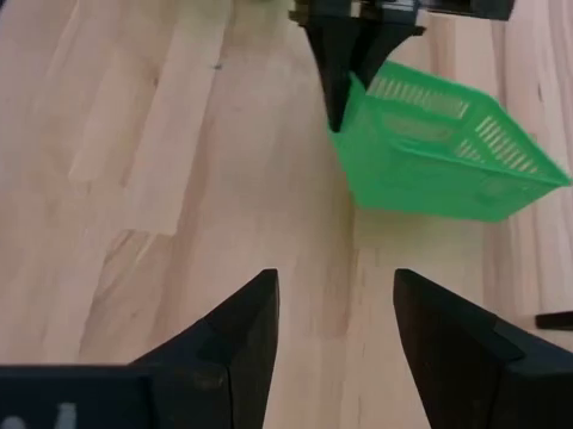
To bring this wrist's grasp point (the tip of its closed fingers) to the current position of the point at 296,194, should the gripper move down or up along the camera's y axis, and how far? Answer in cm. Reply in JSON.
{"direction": "up", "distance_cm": 3.5}

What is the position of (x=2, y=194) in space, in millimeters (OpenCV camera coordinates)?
(-211, -15, 298)

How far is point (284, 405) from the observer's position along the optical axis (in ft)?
0.87

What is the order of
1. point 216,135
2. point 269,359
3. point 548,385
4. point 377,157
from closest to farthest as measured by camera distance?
point 548,385 → point 269,359 → point 377,157 → point 216,135

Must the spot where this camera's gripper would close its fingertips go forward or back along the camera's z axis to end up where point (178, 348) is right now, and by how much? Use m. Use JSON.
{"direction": "back", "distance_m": 0.046}

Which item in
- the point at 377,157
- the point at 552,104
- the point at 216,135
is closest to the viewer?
the point at 377,157

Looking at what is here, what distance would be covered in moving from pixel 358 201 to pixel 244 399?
0.653ft

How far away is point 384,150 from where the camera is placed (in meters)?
0.22

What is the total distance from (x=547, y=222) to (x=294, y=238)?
0.23 metres

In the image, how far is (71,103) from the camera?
12.97 inches

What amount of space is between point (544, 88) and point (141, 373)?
18.59 inches

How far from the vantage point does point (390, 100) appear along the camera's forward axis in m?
0.29

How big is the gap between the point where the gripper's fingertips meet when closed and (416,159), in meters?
0.13

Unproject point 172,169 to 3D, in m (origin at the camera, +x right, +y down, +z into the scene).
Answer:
(-0.091, -0.036, 0.318)

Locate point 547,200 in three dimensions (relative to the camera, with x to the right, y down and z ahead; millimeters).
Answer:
(239, -13, 342)

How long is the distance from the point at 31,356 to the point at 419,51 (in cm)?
41.8

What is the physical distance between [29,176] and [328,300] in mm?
248

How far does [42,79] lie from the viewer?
1.098 feet

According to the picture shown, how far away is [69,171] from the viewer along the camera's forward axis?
30.9 centimetres

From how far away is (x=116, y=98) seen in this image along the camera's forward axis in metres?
0.34

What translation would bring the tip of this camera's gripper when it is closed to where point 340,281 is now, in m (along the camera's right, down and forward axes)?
(0.026, 0.033, 0.191)

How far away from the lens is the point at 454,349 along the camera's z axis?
0.07 m

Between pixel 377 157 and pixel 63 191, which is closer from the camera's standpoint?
pixel 377 157

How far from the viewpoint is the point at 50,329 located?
0.27m

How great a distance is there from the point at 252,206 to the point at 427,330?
240mm

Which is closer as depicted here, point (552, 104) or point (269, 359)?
point (269, 359)

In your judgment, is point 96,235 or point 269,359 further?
point 96,235
